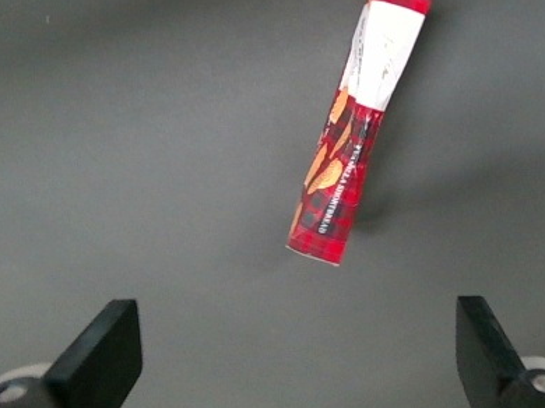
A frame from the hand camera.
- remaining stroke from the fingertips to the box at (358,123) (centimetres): 22.2
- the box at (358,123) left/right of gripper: right
